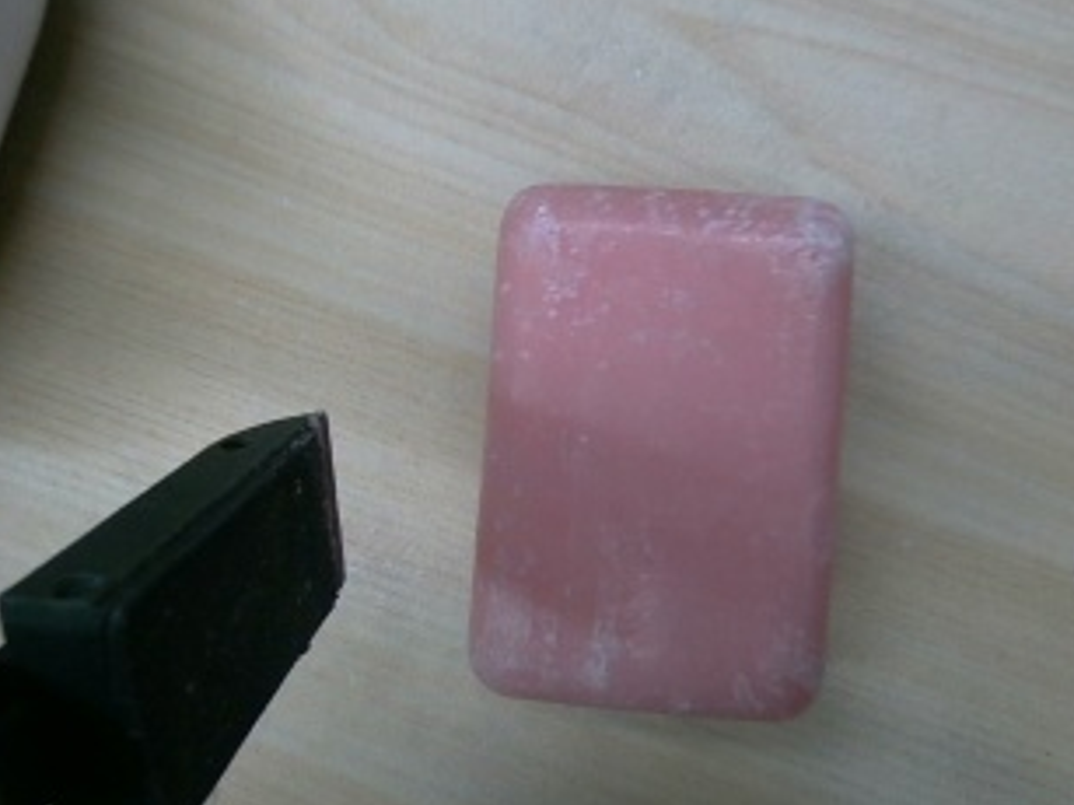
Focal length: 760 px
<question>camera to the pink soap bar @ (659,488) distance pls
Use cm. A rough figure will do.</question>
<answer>roughly 11cm</answer>
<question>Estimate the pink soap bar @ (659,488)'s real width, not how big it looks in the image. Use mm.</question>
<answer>roughly 49mm</answer>
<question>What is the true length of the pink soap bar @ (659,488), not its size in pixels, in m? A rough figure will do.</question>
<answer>roughly 0.07m</answer>
